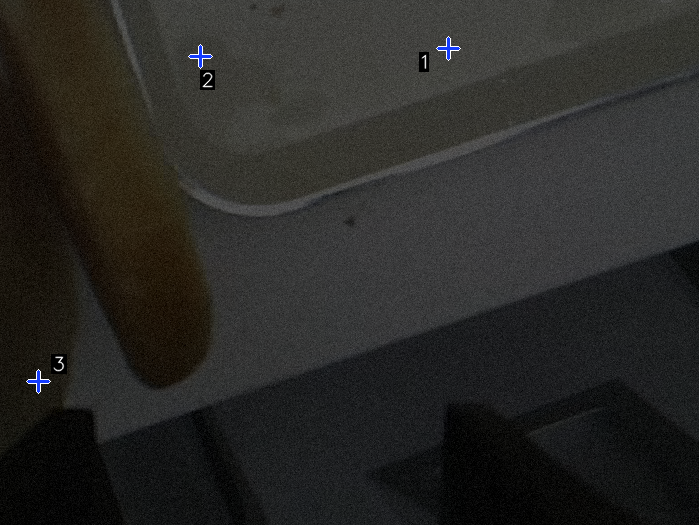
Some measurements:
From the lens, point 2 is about 225 millimeters away.
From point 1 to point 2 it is 68 millimeters.
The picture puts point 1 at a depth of 244 millimeters.
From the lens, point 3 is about 173 millimeters away.
